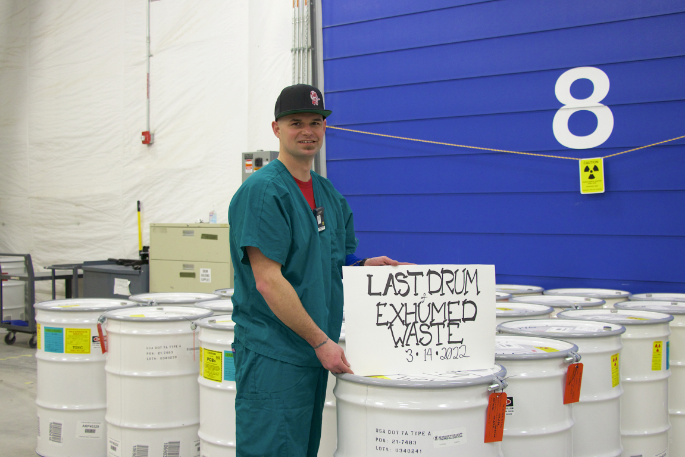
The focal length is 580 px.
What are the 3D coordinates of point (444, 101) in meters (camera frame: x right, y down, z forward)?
(0.77, -0.95, 4.36)

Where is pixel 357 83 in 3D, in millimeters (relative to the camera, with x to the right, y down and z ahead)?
(121, -1169, 4720)

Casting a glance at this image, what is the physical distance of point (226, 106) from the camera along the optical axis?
19.2ft

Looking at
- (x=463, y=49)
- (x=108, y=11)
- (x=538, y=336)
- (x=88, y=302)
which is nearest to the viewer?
(x=538, y=336)

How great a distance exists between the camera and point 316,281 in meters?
1.65

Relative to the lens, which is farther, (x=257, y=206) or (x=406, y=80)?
(x=406, y=80)

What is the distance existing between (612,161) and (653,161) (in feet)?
0.80

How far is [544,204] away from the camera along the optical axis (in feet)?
13.1

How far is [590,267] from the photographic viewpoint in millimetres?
3886

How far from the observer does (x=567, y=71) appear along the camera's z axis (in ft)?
12.9

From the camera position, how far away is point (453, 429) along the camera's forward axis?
59.1 inches

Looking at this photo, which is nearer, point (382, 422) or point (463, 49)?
point (382, 422)

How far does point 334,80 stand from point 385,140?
2.31ft

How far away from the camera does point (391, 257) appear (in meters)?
4.54

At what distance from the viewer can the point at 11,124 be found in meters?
7.51

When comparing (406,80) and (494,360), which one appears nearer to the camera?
(494,360)

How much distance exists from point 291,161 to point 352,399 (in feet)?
2.34

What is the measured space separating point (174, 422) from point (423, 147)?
2.69 m

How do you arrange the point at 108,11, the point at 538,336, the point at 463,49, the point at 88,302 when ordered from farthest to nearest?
the point at 108,11
the point at 463,49
the point at 88,302
the point at 538,336

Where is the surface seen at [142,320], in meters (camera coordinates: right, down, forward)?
(-0.92, 0.43, 2.67)

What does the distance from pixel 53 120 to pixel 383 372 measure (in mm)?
6840

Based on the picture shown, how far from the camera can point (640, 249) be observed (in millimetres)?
3727

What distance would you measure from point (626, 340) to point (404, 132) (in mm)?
2427
